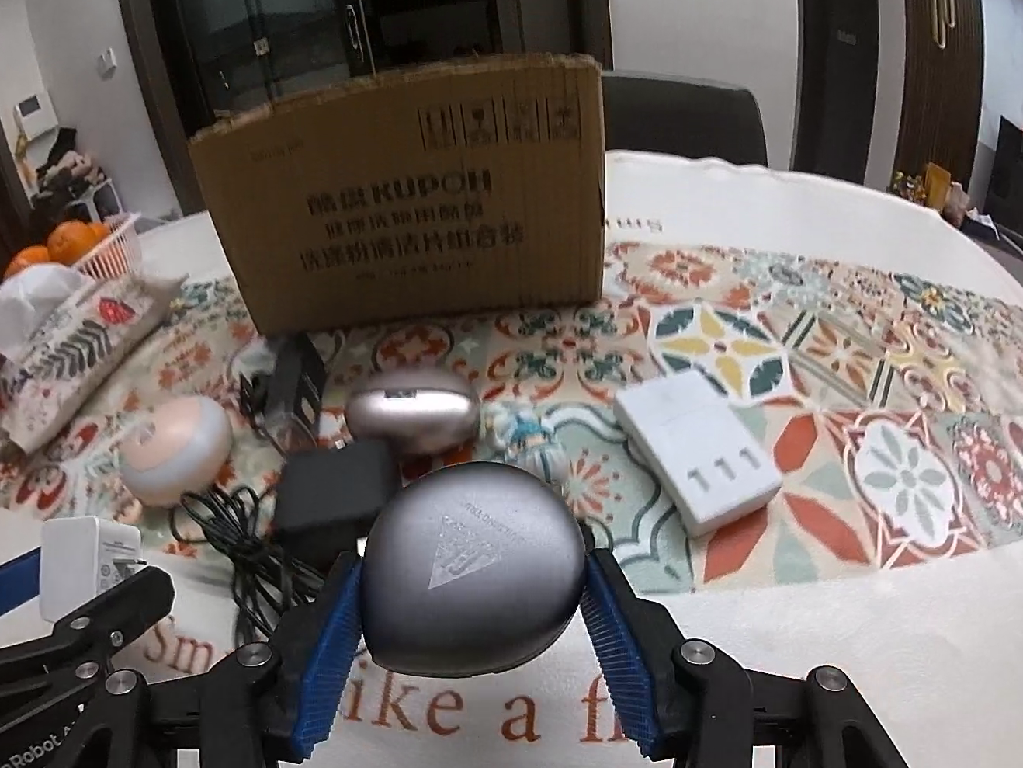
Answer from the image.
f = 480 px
### Could you tell me the width of the small silvery oval gadget at x=476, y=556? No need to be exact. Spell it out.
five centimetres

### Which is further off, the small silvery oval gadget at x=476, y=556 or the cardboard box?
the cardboard box

